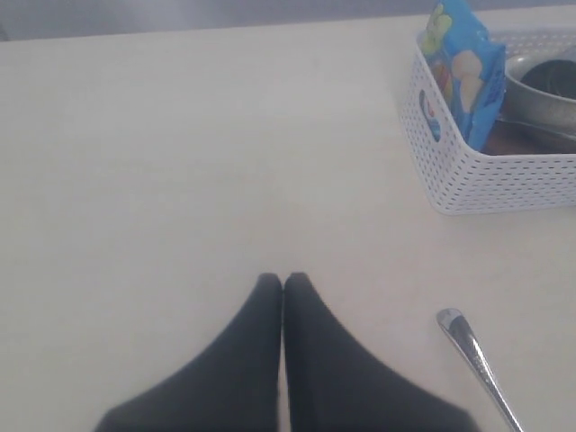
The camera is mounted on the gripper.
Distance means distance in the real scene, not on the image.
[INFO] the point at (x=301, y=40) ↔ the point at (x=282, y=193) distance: 257 mm.
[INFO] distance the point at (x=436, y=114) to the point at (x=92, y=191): 330 mm.
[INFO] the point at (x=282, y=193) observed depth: 434 mm.
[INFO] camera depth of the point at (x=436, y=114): 403 mm.
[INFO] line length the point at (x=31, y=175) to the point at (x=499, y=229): 452 mm.
